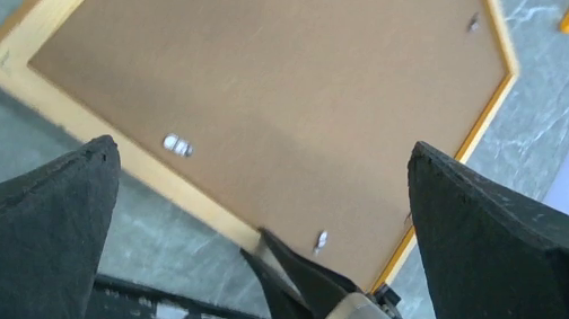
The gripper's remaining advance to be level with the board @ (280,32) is 0.156 meters.
